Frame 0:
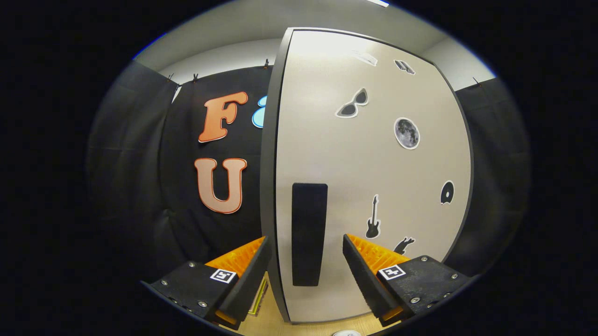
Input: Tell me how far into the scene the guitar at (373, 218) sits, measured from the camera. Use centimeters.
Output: Approx. 16.1 cm.
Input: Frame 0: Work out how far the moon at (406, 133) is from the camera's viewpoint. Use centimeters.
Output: Approx. 16.0 cm.
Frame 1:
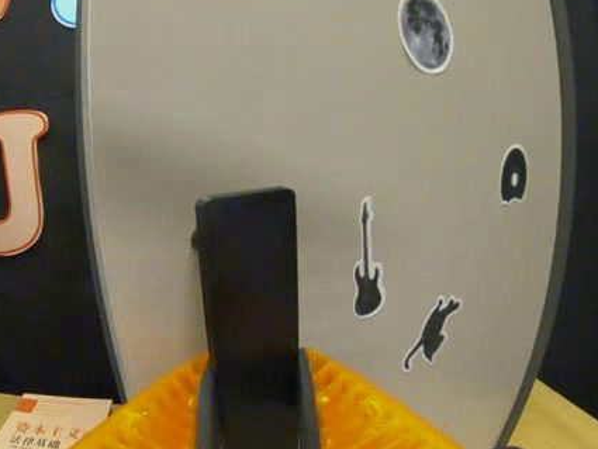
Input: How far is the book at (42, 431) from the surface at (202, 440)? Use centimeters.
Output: Approx. 66.2 cm.
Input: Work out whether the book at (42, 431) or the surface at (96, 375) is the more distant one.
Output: The surface at (96, 375).
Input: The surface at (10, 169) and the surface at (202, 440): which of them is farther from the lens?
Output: The surface at (10, 169).
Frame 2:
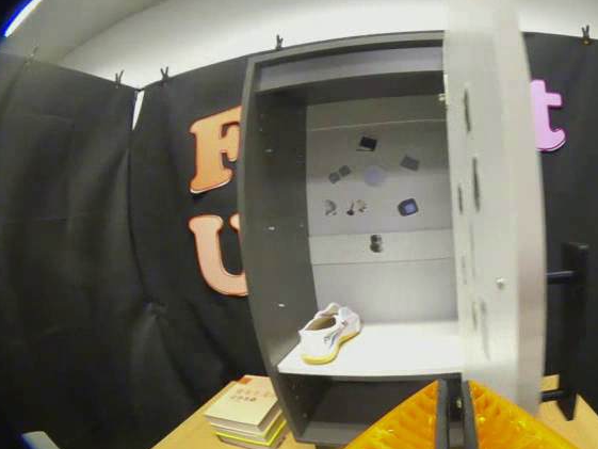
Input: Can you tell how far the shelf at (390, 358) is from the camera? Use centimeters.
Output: Approx. 56.9 cm.
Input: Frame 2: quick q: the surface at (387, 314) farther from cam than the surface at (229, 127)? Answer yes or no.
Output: No.
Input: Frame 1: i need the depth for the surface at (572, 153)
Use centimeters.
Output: Approx. 33.7 cm.
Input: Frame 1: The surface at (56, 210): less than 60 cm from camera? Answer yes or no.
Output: No.
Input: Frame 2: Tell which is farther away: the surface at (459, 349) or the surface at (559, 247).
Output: The surface at (559, 247).
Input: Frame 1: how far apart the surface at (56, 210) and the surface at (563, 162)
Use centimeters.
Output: Approx. 78.4 cm.
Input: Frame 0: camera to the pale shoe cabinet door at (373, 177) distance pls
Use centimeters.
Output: Approx. 16.1 cm.
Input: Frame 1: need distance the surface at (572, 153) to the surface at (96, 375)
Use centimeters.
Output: Approx. 94.6 cm.
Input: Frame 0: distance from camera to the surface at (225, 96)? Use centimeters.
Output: Approx. 68.3 cm.
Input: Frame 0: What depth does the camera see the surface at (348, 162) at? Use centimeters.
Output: Approx. 16.1 cm.
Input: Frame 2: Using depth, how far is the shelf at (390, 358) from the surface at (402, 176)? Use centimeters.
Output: Approx. 48.3 cm.
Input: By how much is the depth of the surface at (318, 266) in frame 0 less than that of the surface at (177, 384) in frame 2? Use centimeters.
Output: 112.4 cm.
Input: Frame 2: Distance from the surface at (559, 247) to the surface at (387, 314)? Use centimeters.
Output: Approx. 60.2 cm.
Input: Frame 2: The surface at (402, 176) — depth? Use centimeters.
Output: Approx. 80.6 cm.
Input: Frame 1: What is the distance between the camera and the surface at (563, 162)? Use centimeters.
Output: Approx. 33.6 cm.
